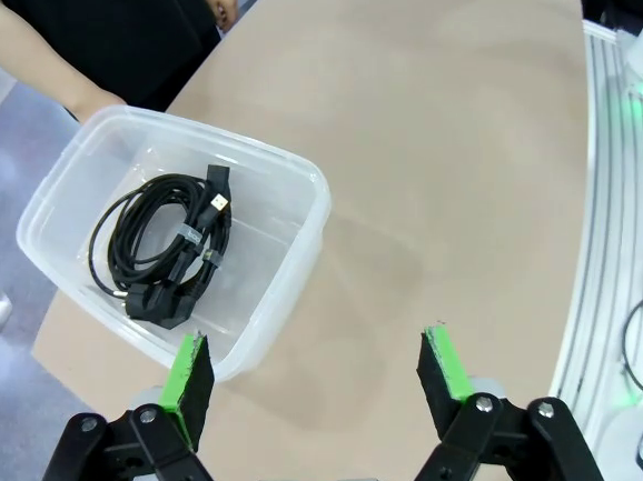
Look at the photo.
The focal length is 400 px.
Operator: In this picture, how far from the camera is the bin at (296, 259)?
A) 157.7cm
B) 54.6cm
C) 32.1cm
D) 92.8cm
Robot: C
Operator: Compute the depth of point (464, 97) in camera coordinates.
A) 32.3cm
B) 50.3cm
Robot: B
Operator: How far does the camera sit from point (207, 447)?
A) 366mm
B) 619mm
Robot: A
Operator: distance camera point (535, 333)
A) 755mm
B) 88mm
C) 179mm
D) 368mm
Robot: D
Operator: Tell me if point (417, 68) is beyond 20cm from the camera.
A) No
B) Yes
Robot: B
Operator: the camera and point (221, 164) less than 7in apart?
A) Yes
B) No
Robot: B
